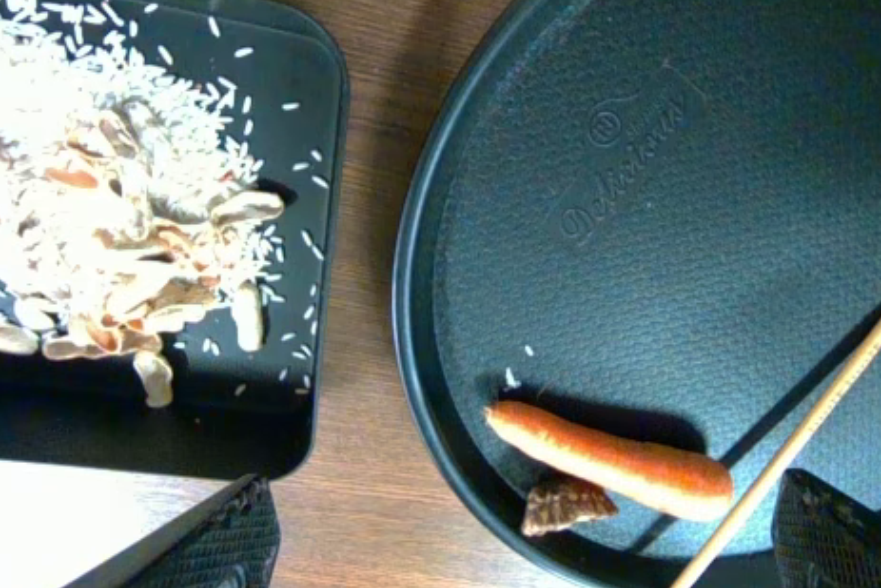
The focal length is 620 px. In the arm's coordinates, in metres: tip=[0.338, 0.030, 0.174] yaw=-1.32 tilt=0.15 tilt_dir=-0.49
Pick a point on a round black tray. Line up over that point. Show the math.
Round black tray: pixel (779, 172)
Spot straight below the gripper: (488, 223)
Gap right in the picture ~ 0.129 m
Gap up in the picture ~ 0.020 m
Picture right, in the arm's axes = (cos(yaw), sin(yaw)) = (cos(-1.32), sin(-1.32)) = (0.248, -0.969)
Picture up, in the arm's axes = (-sin(yaw), cos(yaw)) = (0.969, 0.248)
Move = gap right * picture right + gap up * picture up = 0.129 * (0.248, -0.969) + 0.020 * (0.969, 0.248) = (0.051, -0.120) m
Goal = tip + move = (0.338, 0.030) + (0.051, -0.120) = (0.389, -0.090) m
Length of the move = sqrt(0.051**2 + (-0.120)**2) = 0.130 m
Already lined up (within 0.02 m)? 0.130 >= 0.02, so no
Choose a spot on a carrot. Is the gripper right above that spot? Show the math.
Carrot: pixel (607, 459)
Spot straight below the gripper: (488, 223)
Gap right in the picture ~ 0.054 m
Gap up in the picture ~ -0.114 m
Picture right, in the arm's axes = (cos(yaw), sin(yaw)) = (cos(-1.32), sin(-1.32)) = (0.248, -0.969)
Picture up, in the arm's axes = (-sin(yaw), cos(yaw)) = (0.969, 0.248)
Move = gap right * picture right + gap up * picture up = 0.054 * (0.248, -0.969) + (-0.114) * (0.969, 0.248) = (-0.097, -0.081) m
Goal = tip + move = (0.338, 0.030) + (-0.097, -0.081) = (0.241, -0.051) m
Length of the move = sqrt((-0.097)**2 + (-0.081)**2) = 0.126 m
Lined up (within 0.02 m)? 0.126 >= 0.02, so no
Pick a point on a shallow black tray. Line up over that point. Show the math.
Shallow black tray: pixel (111, 402)
Spot straight below the gripper: (488, 223)
Gap right in the picture ~ -0.170 m
Gap up in the picture ~ -0.077 m
Picture right, in the arm's axes = (cos(yaw), sin(yaw)) = (cos(-1.32), sin(-1.32)) = (0.248, -0.969)
Picture up, in the arm's axes = (-sin(yaw), cos(yaw)) = (0.969, 0.248)
Move = gap right * picture right + gap up * picture up = -0.170 * (0.248, -0.969) + (-0.077) * (0.969, 0.248) = (-0.117, 0.146) m
Goal = tip + move = (0.338, 0.030) + (-0.117, 0.146) = (0.221, 0.176) m
Length of the move = sqrt((-0.117)**2 + 0.146**2) = 0.187 m
Already lined up (within 0.02 m)? 0.187 >= 0.02, so no
